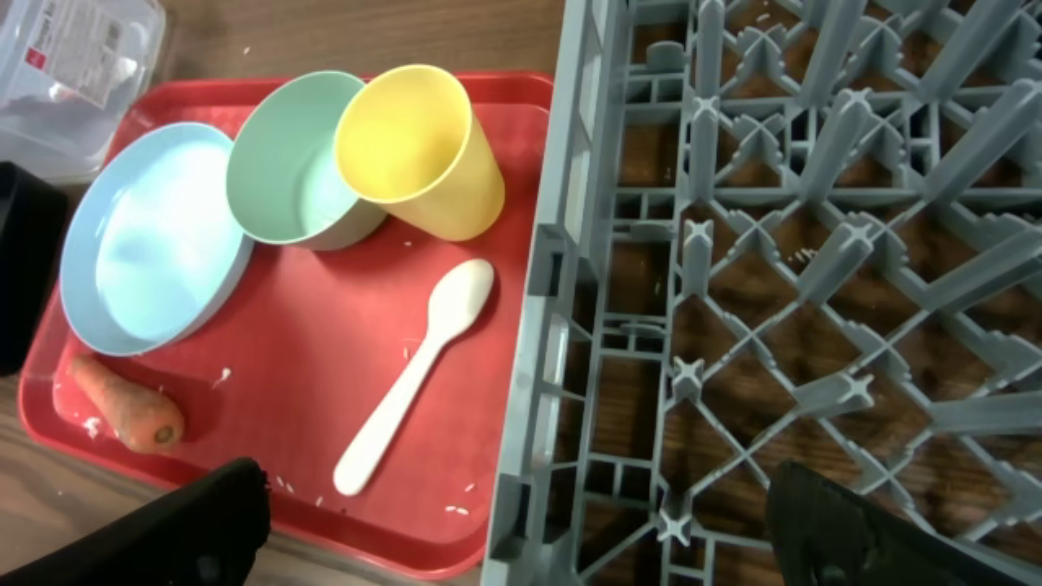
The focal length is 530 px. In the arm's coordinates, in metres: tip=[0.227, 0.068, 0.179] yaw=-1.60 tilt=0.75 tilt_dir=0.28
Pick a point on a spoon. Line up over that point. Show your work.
Spoon: pixel (414, 375)
Where the gripper would land: (619, 459)
Error right in the picture ≈ -0.118 m
Error up in the picture ≈ 0.047 m
Picture right, in the arm's axes = (cos(yaw), sin(yaw)) = (cos(-1.60), sin(-1.60)) = (-0.029, -1.000)
Picture up, in the arm's axes = (-sin(yaw), cos(yaw)) = (1.000, -0.029)
Move = error right * picture right + error up * picture up = -0.118 * (-0.029, -1.000) + 0.047 * (1.000, -0.029) = (0.050, 0.117) m
New position = tip + move = (0.227, 0.068) + (0.050, 0.117) = (0.277, 0.185) m
Length of the move = sqrt(0.050^2 + 0.117^2) = 0.127 m
Lined up before the move (within 0.02 m)? 0.127 >= 0.02, so no
